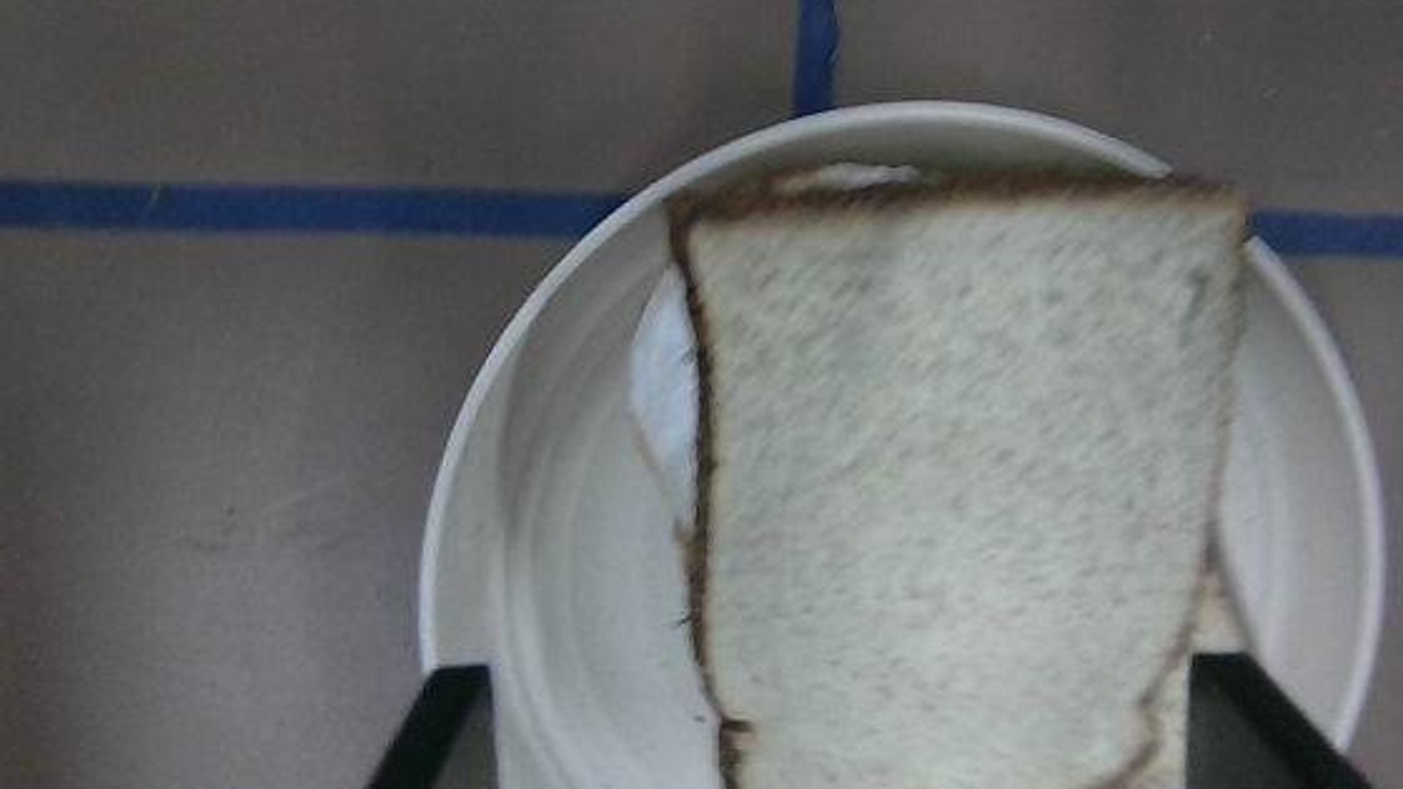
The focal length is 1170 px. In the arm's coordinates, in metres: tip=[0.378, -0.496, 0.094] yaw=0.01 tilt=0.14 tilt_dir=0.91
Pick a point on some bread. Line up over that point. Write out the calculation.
Bread: pixel (968, 376)
Spot straight below the gripper: (785, 573)
Gap right in the picture ≈ 0.032 m
Gap up in the picture ≈ 0.037 m
Picture right, in the arm's axes = (cos(yaw), sin(yaw)) = (cos(0.01), sin(0.01)) = (1.000, 0.010)
Picture up, in the arm's axes = (-sin(yaw), cos(yaw)) = (-0.010, 1.000)
Move = gap right × picture right + gap up × picture up = 0.032 × (1.000, 0.010) + 0.037 × (-0.010, 1.000) = (0.032, 0.037) m
Goal = tip + move = (0.378, -0.496) + (0.032, 0.037) = (0.410, -0.459) m
Length of the move = √(0.032² + 0.037²) = 0.049 m
Already lined up (within 0.02 m)? 0.049 ≥ 0.02, so no
